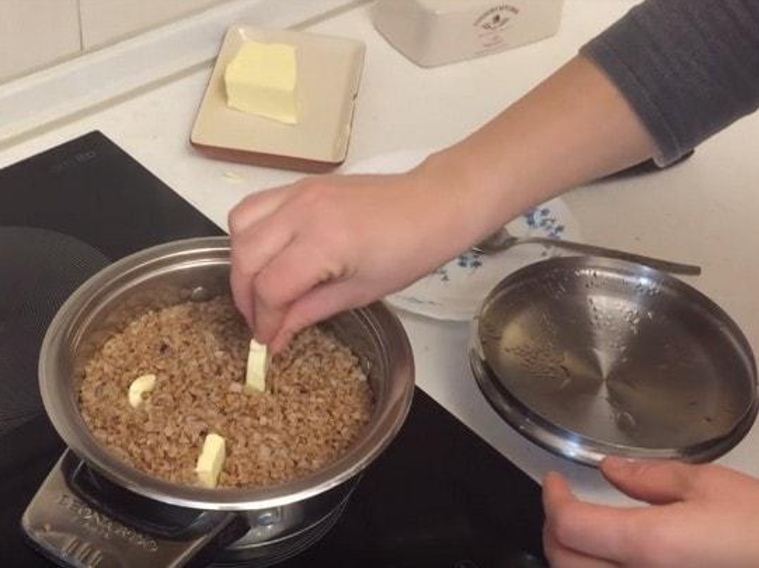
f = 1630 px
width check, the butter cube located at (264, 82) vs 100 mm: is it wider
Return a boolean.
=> False
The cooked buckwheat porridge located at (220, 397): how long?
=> My estimate is 186 mm.
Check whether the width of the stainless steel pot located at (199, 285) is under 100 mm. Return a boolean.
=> False
